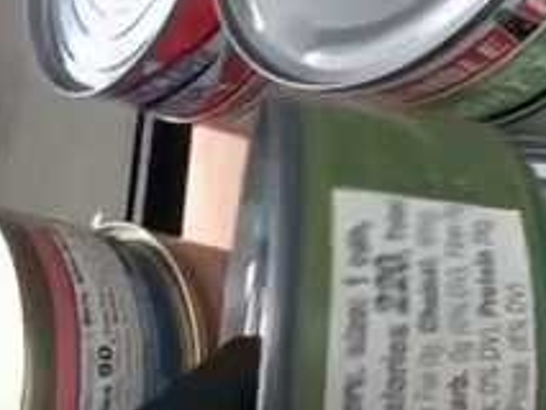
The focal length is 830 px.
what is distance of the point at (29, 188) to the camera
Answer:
2408 mm
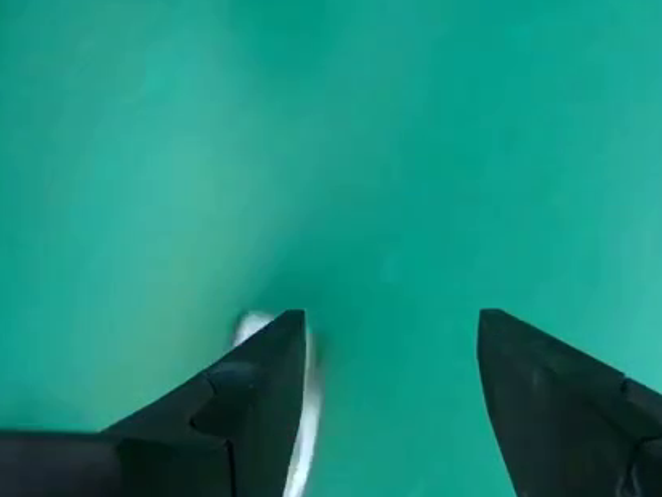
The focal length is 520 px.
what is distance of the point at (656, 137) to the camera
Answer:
270 mm
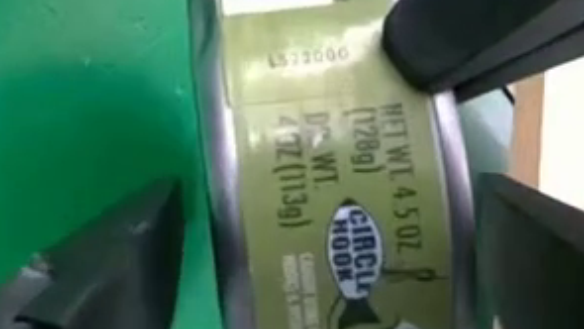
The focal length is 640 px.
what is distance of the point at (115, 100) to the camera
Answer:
147 mm
